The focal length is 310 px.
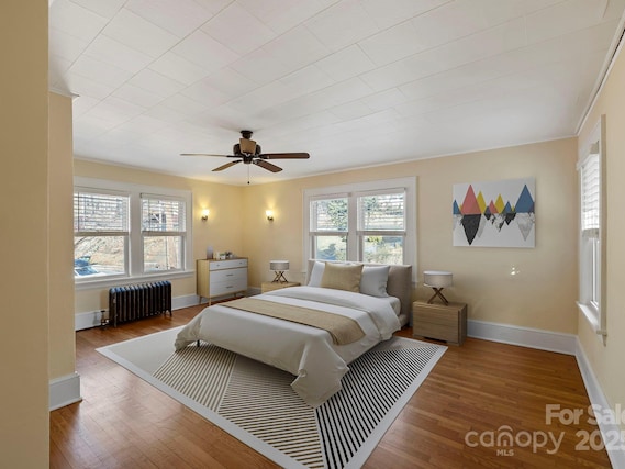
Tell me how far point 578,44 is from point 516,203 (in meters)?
2.35

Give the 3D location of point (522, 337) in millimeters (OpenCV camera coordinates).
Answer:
(2581, 1273, 3869)

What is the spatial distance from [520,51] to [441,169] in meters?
2.57

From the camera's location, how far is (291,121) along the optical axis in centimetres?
306

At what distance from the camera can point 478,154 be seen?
4.17 m

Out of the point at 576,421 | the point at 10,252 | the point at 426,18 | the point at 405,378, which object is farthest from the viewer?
the point at 405,378

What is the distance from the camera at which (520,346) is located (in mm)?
3839

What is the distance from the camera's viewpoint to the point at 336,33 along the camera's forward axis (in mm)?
1754

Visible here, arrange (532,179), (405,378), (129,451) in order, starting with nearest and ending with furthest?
(129,451) < (405,378) < (532,179)

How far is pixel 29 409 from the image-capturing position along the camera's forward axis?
0.88 metres

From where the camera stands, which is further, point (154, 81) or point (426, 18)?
point (154, 81)

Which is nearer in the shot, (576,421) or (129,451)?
(129,451)

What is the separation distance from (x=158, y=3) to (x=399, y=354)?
370 cm

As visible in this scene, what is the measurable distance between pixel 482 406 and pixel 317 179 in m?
4.21

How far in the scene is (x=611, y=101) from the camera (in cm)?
213

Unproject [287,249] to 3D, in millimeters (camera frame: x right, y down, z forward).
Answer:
(-511, 310, 6219)

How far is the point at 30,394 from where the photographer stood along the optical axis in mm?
878

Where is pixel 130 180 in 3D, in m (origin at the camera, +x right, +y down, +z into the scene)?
(-2.98, -0.88, 5.03)

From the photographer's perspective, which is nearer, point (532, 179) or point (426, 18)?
point (426, 18)

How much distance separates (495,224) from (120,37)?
13.9 feet

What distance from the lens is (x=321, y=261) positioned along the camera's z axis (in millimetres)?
5245

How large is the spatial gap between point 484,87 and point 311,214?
12.4 ft

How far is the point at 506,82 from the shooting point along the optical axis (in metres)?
2.33
